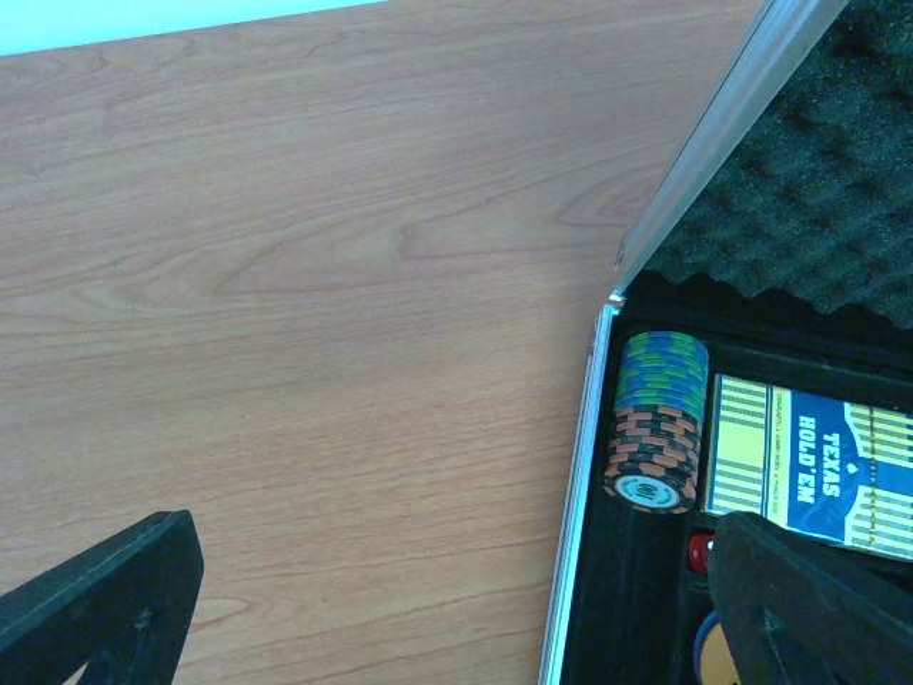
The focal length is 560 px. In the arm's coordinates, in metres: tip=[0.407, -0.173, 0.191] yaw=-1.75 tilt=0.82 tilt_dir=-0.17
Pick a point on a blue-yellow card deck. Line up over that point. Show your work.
Blue-yellow card deck: at (819, 464)
Where the gripper would land: (457, 563)
Error right in the image ≈ 0.161 m
Error up in the image ≈ 0.040 m
Image right, in the arm's axes = (cos(yaw), sin(yaw)) = (cos(-1.75), sin(-1.75)) = (-0.178, -0.984)
Image up, in the arm's axes = (-sin(yaw), cos(yaw)) = (0.984, -0.178)
Move = error right * image right + error up * image up = 0.161 * (-0.178, -0.984) + 0.040 * (0.984, -0.178) = (0.011, -0.166) m
Goal = tip + move = (0.407, -0.173) + (0.011, -0.166) = (0.418, -0.339) m
Length of the move = sqrt(0.011^2 + (-0.166)^2) = 0.166 m
Lined up before moving (within 0.02 m)? 0.166 >= 0.02, so no
